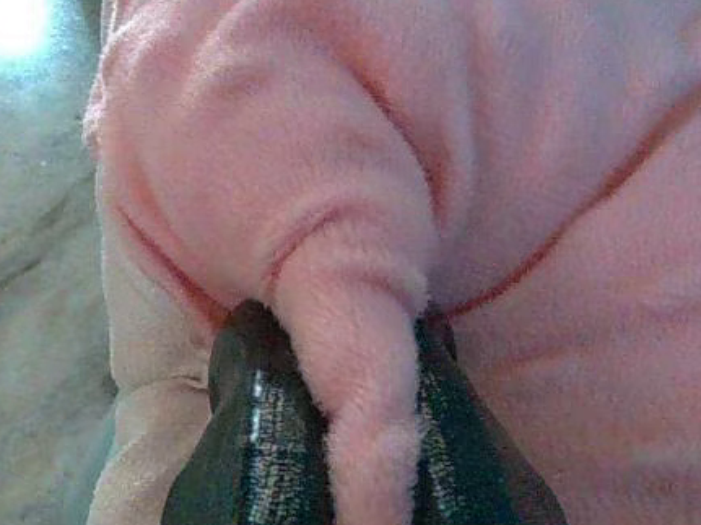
Work out how far point <633, 373> is from the camera's viewpoint. Report lengths in inches. Round it. Format: JSON

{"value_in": 4}

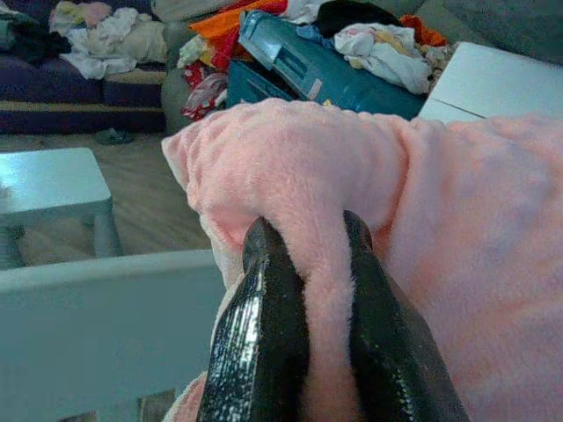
Work out how far point <28, 286> is from the camera's viewpoint. Report lengths in inches. Round it. Format: JSON

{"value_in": 11}

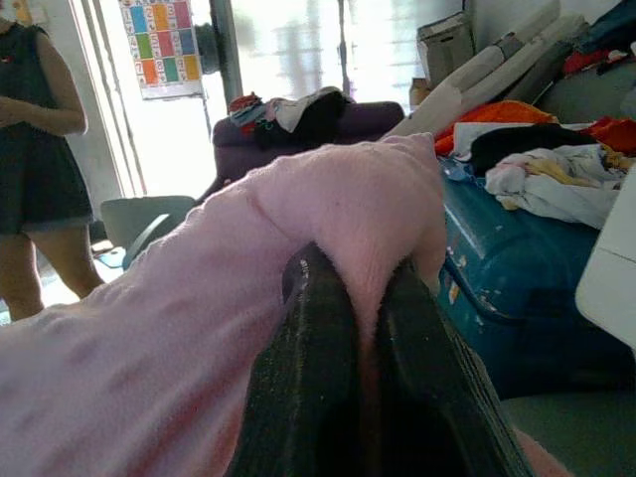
Work out how far point <63, 273> is from the camera's viewpoint. Report lengths in inches. Round it. Format: JSON

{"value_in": 51}

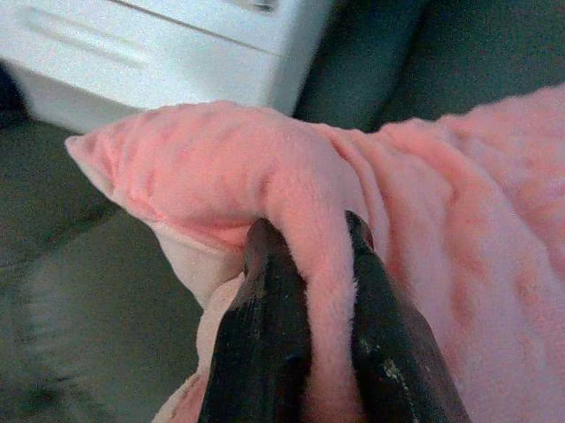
Work out how far point <463, 278> is from the camera's viewpoint. Report lengths in inches. Round it. Format: JSON

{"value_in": 4}

